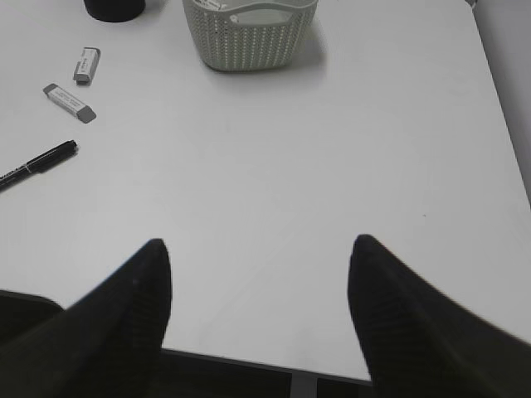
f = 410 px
Does reaching the basket at (241, 35) mean moving the hand left or right? Answer in JSON. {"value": "left"}
What is the Euclidean distance from the gripper fingertips to the black pen at (67, 149)? Report lengths in millimeters. Roughly is fine. Answer in JSON. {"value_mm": 345}
How far forward until the jaws are level with the basket at (241, 35)? Report lengths in millimeters. Roughly is fine. Answer in JSON. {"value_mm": 370}
